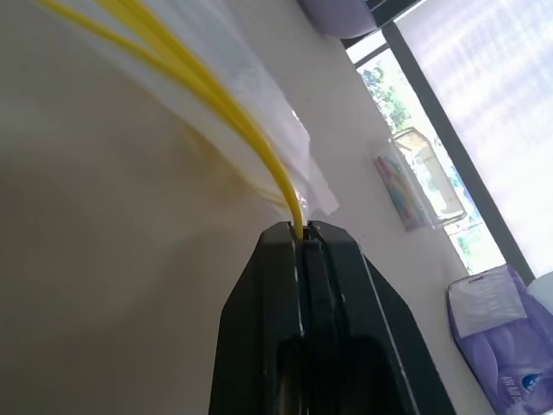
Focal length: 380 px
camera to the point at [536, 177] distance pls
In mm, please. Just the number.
794

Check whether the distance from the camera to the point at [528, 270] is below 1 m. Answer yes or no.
Yes

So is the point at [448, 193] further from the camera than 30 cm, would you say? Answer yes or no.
Yes

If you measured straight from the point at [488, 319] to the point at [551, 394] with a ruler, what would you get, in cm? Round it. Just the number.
10

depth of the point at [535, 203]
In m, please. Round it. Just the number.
0.80

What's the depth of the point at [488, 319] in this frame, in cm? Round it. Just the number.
33

